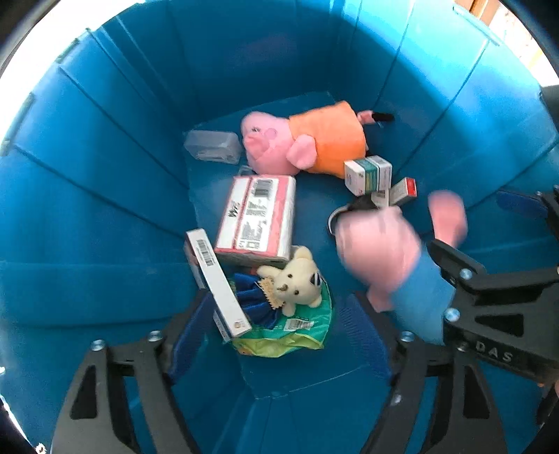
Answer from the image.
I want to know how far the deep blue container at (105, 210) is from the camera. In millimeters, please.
~139 mm.
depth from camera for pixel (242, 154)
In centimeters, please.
~35.0 cm.
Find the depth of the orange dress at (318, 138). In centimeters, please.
~26.8 cm.
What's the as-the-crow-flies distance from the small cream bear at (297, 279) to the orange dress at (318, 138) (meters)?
~0.188 m.
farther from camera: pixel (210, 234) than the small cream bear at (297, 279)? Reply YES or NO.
YES.
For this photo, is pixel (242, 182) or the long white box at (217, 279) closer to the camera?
The long white box at (217, 279).
